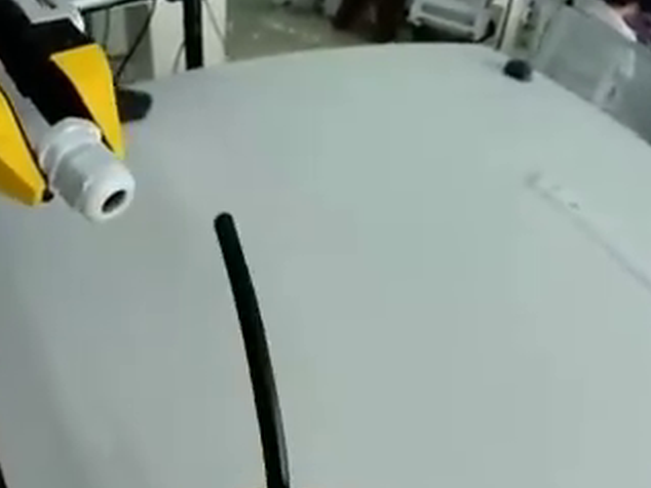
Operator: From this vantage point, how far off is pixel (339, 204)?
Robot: Approx. 390mm.
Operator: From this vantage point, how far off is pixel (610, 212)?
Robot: Approx. 490mm.
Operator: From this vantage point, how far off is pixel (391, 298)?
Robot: Approx. 314mm.
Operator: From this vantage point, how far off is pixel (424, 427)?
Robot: Approx. 240mm.
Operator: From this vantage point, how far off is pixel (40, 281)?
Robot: Approx. 272mm.
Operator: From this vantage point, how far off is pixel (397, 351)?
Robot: Approx. 280mm.
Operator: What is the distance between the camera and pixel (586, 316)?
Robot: Approx. 335mm.
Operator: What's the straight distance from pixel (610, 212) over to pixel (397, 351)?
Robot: Approx. 413mm.
